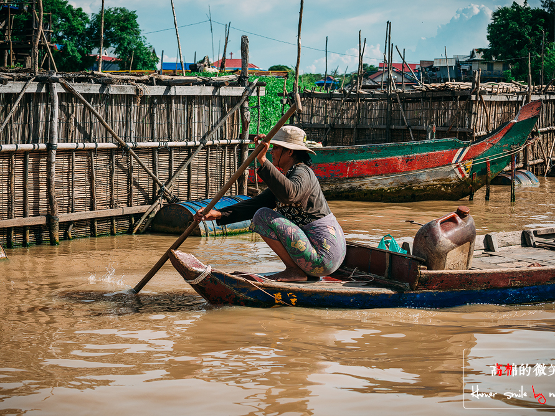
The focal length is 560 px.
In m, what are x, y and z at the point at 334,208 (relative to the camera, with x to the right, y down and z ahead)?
(1.21, 0.01, 11.72)

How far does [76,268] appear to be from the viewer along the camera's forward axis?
6555 mm

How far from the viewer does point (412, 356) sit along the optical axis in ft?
12.4

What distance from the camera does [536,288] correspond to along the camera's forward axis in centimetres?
527

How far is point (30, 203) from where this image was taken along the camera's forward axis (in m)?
7.69

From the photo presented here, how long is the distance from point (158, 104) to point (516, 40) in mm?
37252

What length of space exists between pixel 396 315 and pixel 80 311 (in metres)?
2.73

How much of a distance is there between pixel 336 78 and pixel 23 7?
46.1 meters

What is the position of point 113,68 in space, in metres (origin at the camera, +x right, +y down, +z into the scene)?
(-14.15, -11.98, 47.84)

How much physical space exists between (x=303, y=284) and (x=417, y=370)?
5.03 ft

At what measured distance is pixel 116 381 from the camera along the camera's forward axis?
3.30 meters

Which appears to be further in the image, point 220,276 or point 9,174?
point 9,174

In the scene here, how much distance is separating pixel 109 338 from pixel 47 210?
172 inches

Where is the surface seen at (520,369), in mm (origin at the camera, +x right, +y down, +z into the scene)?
(1534, 1020, 3505)

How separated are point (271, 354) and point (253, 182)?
26.9 ft

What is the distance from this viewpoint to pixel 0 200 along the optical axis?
7401mm

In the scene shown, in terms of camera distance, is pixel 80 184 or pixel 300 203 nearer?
pixel 300 203

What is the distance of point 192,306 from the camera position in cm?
504

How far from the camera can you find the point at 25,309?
484 cm

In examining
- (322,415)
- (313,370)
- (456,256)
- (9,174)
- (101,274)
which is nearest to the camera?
(322,415)

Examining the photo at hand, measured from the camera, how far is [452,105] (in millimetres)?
14945

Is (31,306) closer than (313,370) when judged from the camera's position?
No

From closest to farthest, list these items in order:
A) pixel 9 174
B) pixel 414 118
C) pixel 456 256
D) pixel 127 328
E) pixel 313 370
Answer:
pixel 313 370, pixel 127 328, pixel 456 256, pixel 9 174, pixel 414 118
